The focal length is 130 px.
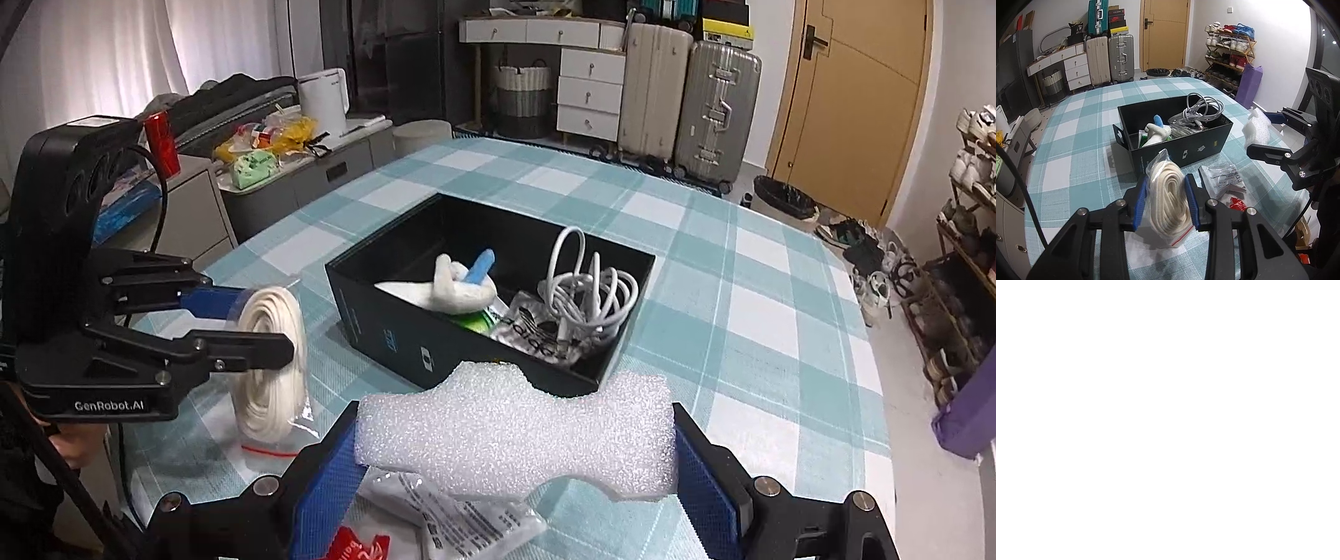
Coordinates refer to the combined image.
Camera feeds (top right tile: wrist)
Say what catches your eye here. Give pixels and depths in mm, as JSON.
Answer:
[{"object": "plush toy", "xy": [1157, 133], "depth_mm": 210}, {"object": "box", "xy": [1180, 148], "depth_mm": 186}]

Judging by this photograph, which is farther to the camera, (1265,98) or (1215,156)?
(1265,98)

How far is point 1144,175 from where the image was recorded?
0.364 ft

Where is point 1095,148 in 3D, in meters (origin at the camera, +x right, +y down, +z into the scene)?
(-0.147, 0.011, 0.243)

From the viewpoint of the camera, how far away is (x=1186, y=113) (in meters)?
0.250

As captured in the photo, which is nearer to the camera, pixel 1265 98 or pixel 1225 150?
pixel 1225 150

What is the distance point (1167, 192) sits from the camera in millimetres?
106

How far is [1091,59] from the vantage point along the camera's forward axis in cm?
126.0

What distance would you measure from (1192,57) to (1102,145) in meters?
2.596

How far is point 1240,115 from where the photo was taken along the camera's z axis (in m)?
0.379

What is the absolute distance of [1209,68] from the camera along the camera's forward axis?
1610 mm

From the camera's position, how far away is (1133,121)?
0.838 feet

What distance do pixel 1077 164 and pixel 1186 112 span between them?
0.784 ft

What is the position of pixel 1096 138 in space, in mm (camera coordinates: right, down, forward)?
(-158, -12, 265)

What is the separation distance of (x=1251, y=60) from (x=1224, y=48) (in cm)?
34.1

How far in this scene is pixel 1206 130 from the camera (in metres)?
0.186

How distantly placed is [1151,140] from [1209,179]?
109 millimetres

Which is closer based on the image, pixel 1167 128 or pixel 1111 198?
pixel 1111 198
